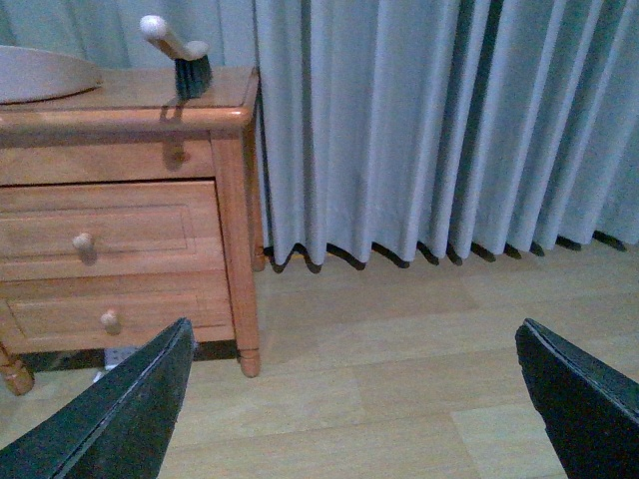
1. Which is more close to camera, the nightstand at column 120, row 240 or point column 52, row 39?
The nightstand at column 120, row 240 is nearer.
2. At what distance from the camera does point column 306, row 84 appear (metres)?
It's about 0.803 metres away.
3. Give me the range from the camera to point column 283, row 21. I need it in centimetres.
74.8 centimetres or so.
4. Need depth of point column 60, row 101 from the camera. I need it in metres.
Close to 0.516 metres.
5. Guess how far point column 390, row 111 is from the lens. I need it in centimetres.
85.7 centimetres from the camera.
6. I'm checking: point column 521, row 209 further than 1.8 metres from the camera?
nope
